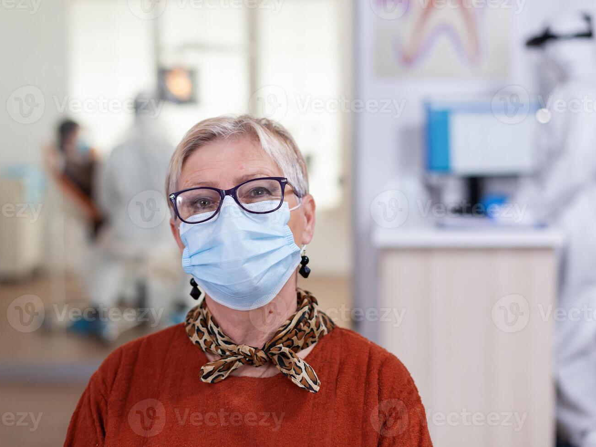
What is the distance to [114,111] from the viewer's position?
2.91 m

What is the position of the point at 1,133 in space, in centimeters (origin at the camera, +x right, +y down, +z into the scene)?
(-152, -46, 296)

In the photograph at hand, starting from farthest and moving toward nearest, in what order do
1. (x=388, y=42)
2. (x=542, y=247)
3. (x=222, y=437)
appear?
1. (x=388, y=42)
2. (x=542, y=247)
3. (x=222, y=437)

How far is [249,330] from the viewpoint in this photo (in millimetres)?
1022

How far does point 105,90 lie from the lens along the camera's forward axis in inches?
114

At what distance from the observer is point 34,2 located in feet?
9.52

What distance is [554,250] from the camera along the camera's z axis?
82.6 inches

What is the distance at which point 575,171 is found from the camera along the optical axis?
226 cm

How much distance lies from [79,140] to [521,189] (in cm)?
219

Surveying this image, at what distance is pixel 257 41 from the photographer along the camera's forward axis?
2.90m

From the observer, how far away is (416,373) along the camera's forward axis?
2122 millimetres

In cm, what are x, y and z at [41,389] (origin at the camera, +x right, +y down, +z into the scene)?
(-131, 85, 294)

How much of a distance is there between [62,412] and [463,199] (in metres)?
2.07

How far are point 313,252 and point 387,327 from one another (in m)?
0.87

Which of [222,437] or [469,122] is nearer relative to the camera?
[222,437]

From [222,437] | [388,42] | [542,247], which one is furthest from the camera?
[388,42]

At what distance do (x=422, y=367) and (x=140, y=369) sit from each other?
1329 mm

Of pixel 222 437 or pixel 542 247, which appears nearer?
pixel 222 437

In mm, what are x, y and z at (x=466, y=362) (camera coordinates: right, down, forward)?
(612, 505, 2092)

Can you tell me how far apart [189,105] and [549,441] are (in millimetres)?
2185

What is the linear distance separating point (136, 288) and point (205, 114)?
99 cm

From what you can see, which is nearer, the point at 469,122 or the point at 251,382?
the point at 251,382

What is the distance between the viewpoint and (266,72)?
9.54ft
